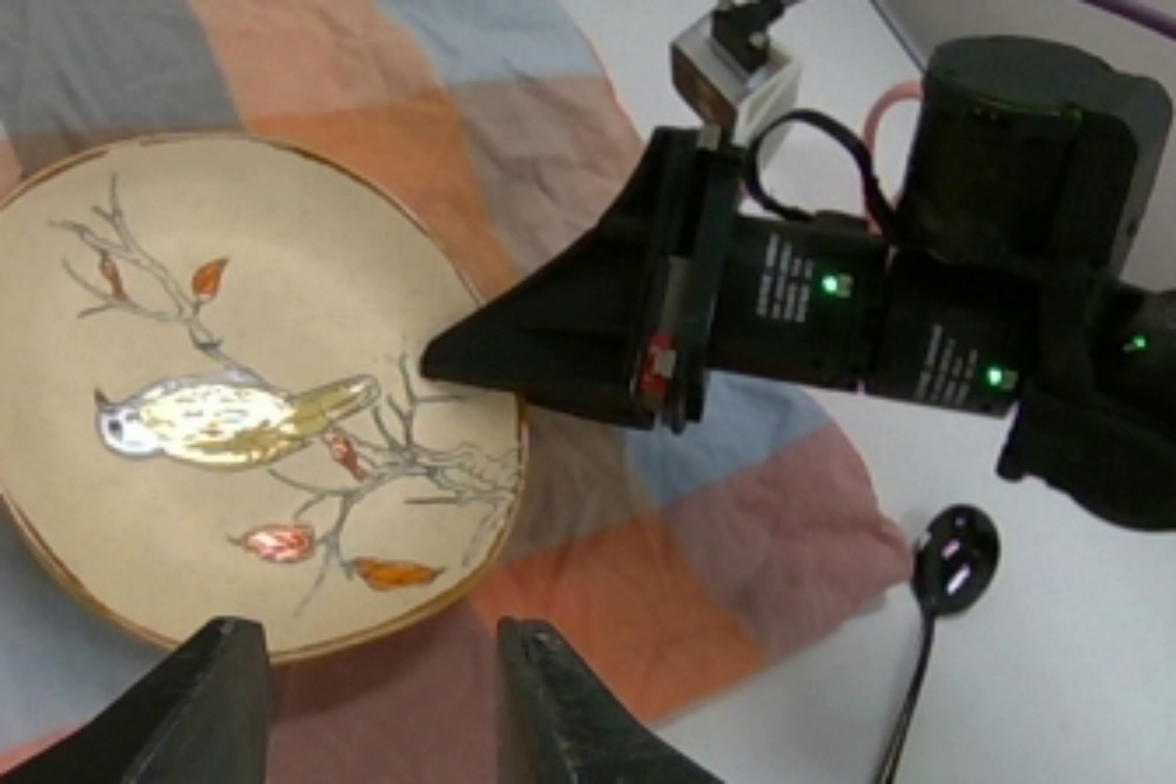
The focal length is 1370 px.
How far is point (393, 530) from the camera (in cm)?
46.8
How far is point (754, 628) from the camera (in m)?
0.54
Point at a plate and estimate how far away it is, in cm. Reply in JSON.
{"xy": [194, 316], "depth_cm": 47.3}
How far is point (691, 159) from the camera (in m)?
0.47
